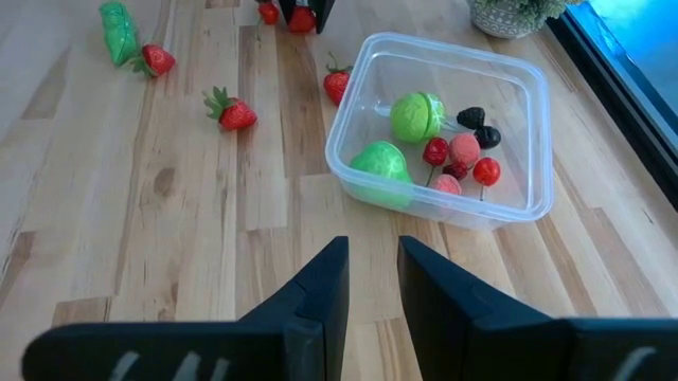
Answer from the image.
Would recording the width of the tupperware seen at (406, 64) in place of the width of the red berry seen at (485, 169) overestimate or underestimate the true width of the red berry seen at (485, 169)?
Overestimate.
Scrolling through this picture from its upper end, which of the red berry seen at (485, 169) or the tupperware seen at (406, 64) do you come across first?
The tupperware.
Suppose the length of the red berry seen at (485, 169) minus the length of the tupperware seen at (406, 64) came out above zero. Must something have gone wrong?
Yes.
